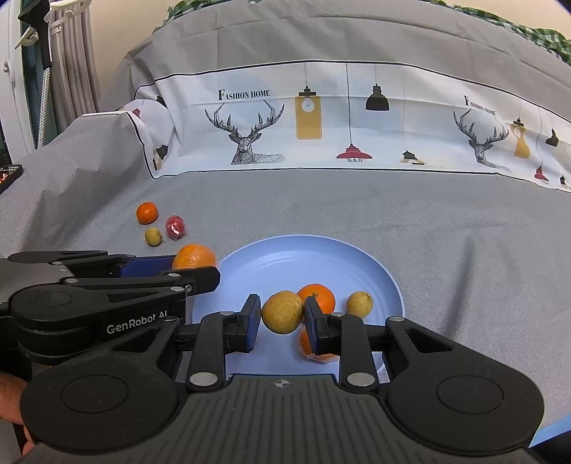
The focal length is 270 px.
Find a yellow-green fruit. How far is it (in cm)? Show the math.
Pixel: (282, 311)
Endpoints: (269, 328), (297, 295)
Span in the image = √((297 − 269)² + (328 − 295)²) = 43 px
Actual span ≈ 2.3 cm
Depth = focal length × actual span / span in the image = 270 × 2.3 / 43 = 14.4 cm
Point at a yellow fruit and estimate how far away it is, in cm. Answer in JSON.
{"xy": [153, 237], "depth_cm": 35.1}
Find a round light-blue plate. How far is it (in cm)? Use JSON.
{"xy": [268, 266], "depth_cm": 31.0}
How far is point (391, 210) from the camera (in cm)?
39.8
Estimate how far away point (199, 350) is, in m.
0.071
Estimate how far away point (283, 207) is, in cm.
42.5
